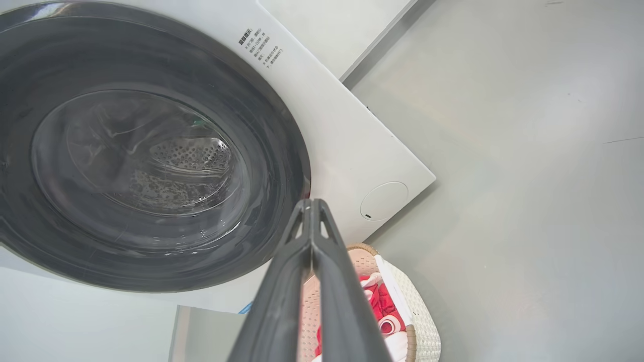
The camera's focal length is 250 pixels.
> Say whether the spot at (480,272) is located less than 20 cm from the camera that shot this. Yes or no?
no
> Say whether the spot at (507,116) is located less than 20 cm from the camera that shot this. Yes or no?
no
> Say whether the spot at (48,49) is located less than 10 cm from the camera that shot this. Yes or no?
no
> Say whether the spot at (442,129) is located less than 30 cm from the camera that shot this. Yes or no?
no
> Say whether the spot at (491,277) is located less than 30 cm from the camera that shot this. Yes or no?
no
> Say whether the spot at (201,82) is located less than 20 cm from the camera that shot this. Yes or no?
no
